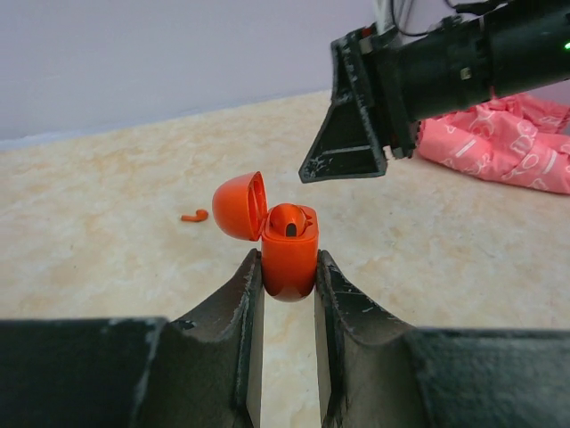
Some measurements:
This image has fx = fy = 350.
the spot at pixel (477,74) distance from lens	22.2 cm
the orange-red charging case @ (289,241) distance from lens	11.5 cm
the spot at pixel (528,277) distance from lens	40.6 cm
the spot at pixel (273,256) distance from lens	11.7 cm
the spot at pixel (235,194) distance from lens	12.0 cm
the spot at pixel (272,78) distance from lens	73.0 cm
